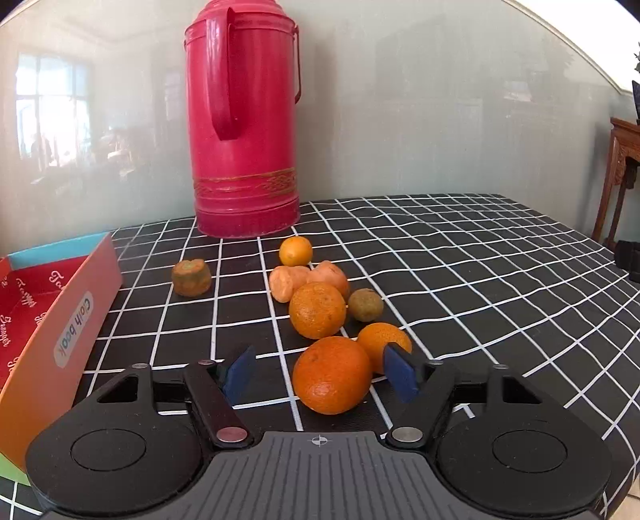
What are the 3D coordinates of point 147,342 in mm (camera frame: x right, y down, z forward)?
(-126, 48, 189)

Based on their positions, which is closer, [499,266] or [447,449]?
[447,449]

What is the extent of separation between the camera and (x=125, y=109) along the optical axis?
1.126ft

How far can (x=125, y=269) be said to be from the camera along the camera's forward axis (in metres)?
0.28

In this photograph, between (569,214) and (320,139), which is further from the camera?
(569,214)

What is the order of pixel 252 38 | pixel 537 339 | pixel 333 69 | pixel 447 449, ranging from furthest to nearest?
pixel 333 69 > pixel 252 38 > pixel 537 339 > pixel 447 449

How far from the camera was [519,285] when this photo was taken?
0.25m

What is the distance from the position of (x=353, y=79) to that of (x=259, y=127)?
0.769 ft

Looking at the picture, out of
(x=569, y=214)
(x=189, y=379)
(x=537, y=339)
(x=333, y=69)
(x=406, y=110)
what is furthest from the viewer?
(x=569, y=214)

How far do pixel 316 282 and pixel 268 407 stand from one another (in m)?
0.09

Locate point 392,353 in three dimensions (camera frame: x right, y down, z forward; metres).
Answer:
(0.031, 0.033, 0.123)

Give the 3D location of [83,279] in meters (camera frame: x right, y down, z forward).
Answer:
(-0.177, 0.002, 0.171)

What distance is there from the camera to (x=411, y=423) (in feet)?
0.21

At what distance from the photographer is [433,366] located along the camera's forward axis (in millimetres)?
96

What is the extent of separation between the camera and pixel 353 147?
0.47 m

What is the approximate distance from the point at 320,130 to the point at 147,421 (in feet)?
1.57

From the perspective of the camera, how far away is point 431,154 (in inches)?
20.20

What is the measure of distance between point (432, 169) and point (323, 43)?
1.022ft

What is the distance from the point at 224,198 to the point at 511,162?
25.23 inches

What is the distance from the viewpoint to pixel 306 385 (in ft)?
0.45

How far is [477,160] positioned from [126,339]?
668 millimetres

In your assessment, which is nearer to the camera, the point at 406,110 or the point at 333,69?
the point at 333,69

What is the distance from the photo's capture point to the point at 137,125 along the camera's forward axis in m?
0.36
